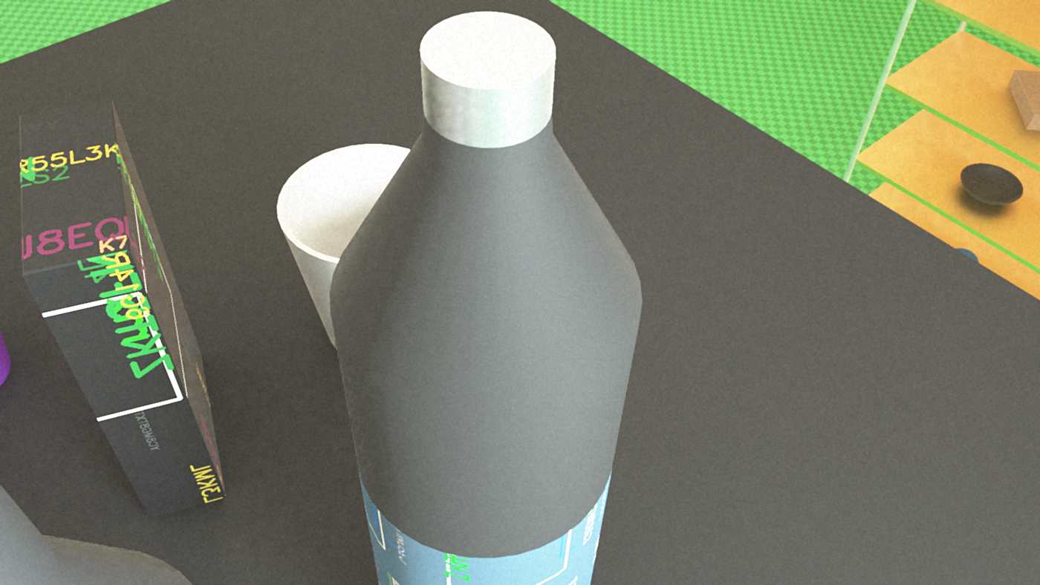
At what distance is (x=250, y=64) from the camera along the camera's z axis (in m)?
0.732

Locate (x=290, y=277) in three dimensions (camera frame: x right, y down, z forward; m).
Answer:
(-0.141, -0.009, 0.585)

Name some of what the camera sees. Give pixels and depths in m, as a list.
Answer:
- box [116, 303]: 0.366 m

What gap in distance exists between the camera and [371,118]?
0.693 metres

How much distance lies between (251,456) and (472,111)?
1.128 ft

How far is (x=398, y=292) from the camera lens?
0.777ft

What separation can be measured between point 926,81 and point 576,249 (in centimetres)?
128.8

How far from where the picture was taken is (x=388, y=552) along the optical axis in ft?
1.067

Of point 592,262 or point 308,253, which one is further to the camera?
point 308,253

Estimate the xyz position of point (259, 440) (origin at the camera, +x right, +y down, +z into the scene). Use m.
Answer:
(-0.138, 0.079, 0.506)

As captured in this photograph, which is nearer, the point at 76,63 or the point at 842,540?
the point at 842,540

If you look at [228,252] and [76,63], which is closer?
[228,252]

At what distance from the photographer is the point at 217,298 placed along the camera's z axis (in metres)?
0.572

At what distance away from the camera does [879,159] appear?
57.35 inches

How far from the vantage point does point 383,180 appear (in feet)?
1.750

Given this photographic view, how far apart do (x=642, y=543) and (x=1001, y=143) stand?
1.034 m

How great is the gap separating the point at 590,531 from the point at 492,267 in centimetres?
13.4

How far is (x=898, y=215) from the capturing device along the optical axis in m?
0.639
